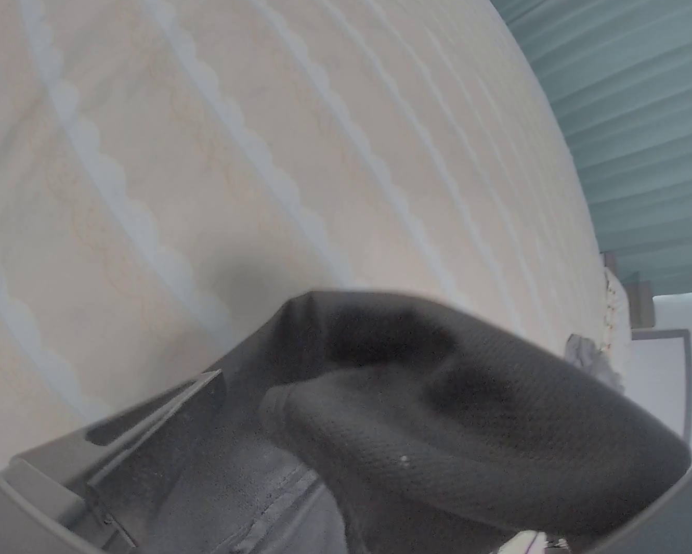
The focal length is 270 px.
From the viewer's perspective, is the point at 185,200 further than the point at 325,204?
No

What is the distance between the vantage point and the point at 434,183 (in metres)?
0.227

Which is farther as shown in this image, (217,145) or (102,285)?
(217,145)

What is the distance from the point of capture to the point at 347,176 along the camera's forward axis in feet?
0.573

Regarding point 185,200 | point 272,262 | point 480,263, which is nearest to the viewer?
point 185,200

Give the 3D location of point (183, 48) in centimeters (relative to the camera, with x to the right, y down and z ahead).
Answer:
(-10.0, -13.4, 11.1)

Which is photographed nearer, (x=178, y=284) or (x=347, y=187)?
(x=178, y=284)

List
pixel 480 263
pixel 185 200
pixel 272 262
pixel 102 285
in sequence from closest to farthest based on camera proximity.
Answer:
pixel 102 285 < pixel 185 200 < pixel 272 262 < pixel 480 263

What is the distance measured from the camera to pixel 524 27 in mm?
735

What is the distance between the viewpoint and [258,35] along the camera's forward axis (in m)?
0.138

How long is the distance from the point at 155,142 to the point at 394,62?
0.231 meters

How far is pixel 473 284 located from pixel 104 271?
0.283 m

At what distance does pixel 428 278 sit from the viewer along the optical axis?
21.4cm

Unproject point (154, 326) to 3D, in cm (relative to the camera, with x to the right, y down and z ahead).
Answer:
(-9.0, 2.5, 11.0)

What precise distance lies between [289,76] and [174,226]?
0.413 feet

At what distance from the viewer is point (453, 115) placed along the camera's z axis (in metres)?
0.262

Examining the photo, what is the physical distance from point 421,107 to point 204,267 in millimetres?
242

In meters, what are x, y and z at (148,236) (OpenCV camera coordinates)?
(-0.094, -0.017, 0.110)

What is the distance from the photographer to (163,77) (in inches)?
4.24

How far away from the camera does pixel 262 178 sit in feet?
0.467

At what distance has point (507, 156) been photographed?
34.2cm

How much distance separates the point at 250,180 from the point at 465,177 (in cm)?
22.3

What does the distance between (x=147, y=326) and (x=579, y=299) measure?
83.0 centimetres
